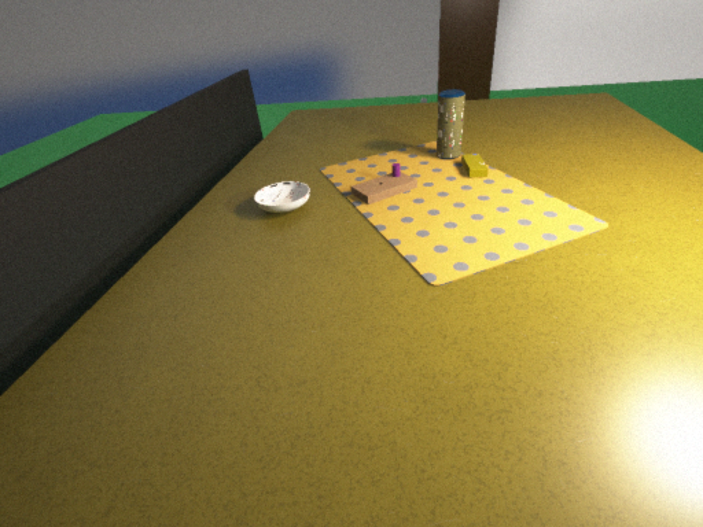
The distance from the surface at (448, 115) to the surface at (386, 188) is 22.4 centimetres.
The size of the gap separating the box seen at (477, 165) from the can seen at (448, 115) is 2.2 centimetres.
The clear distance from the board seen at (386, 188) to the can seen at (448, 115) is 13.0 centimetres.
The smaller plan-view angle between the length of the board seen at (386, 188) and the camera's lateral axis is 31°.
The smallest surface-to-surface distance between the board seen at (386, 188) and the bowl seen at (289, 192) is 7.9 centimetres.
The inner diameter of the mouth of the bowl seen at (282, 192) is 10.0 centimetres.
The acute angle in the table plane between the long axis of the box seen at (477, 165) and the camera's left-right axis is 88°.
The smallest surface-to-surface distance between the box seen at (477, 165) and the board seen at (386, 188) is 10.7 centimetres.
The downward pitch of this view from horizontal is 35°.
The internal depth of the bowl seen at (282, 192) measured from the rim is 2.4 centimetres.
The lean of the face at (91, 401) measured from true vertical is 90°.
